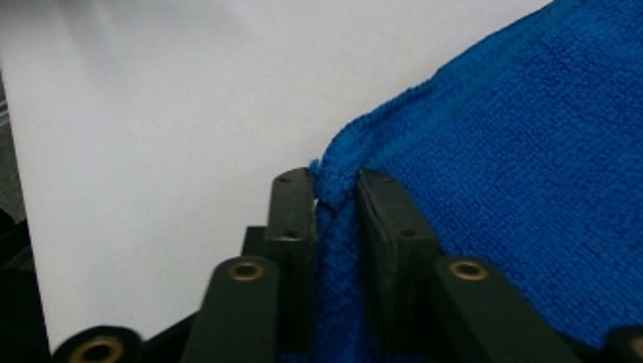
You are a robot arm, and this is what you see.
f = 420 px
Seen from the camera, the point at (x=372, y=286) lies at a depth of 83 millimetres.
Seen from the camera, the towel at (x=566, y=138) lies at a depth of 100 millimetres.
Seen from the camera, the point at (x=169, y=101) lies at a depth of 172 millimetres.
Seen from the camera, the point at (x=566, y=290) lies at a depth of 88 millimetres.
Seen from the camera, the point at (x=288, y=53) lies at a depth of 175 millimetres.
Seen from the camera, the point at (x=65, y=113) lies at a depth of 177 millimetres.
